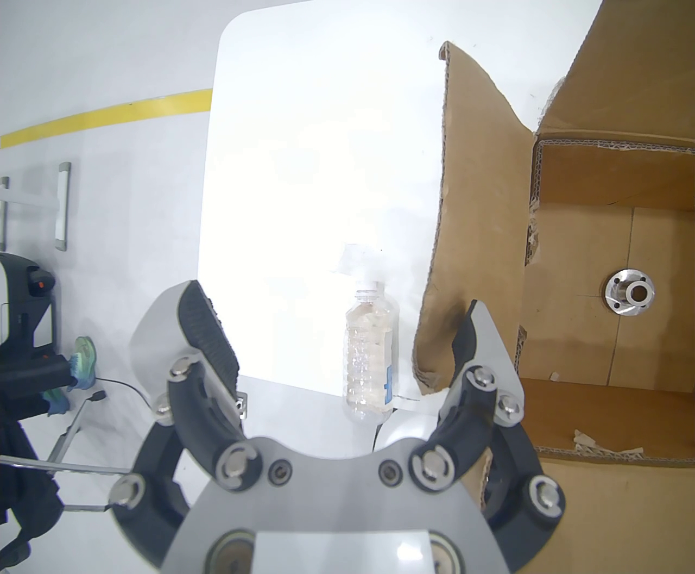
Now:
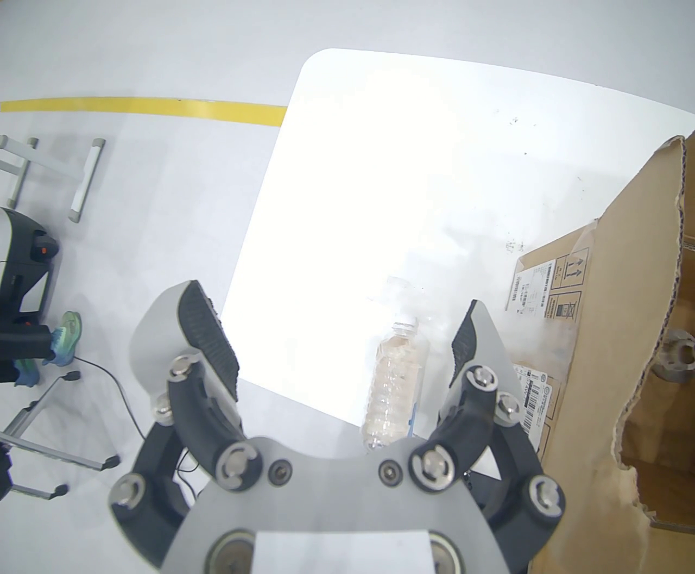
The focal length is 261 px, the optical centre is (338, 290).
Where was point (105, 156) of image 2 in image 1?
[74, 178]
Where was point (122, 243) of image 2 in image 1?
[111, 262]
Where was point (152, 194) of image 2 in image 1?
[127, 207]
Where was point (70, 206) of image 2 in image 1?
[55, 236]
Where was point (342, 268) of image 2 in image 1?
[299, 245]
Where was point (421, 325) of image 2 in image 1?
[386, 288]
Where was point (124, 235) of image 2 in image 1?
[111, 253]
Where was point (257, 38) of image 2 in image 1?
[193, 19]
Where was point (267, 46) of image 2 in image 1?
[205, 25]
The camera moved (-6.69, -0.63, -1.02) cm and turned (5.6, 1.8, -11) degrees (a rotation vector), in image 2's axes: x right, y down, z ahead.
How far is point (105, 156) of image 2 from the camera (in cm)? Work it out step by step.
In image 1: (74, 178)
Lens distortion: too large to triangulate
Depth ≈ 132.9 cm
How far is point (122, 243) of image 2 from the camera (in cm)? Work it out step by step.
In image 1: (111, 262)
Lens distortion: too large to triangulate
Depth ≈ 124.3 cm
